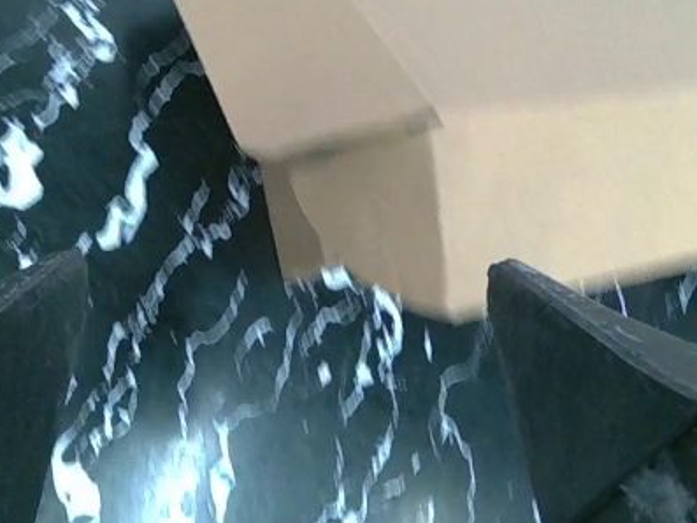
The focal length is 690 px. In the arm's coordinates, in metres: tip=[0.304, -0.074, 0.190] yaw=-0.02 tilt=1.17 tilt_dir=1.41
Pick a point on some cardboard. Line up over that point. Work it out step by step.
Cardboard: at (571, 79)
Going straight down, the gripper lands at: (162, 332)
Gap right in the image ~ 0.106 m
Gap up in the image ~ 0.076 m
Image right, in the arm's axes = (cos(yaw), sin(yaw)) = (cos(-0.02), sin(-0.02)) = (1.000, -0.020)
Image up, in the arm's axes = (-sin(yaw), cos(yaw)) = (0.020, 1.000)
Move = gap right * image right + gap up * image up = 0.106 * (1.000, -0.020) + 0.076 * (0.020, 1.000) = (0.108, 0.074) m
New position = tip + move = (0.304, -0.074) + (0.108, 0.074) = (0.412, 0.000) m
Distance to move = sqrt(0.108**2 + 0.074**2) = 0.131 m
Lined up to begin with (within 0.02 m)? 0.131 >= 0.02, so no
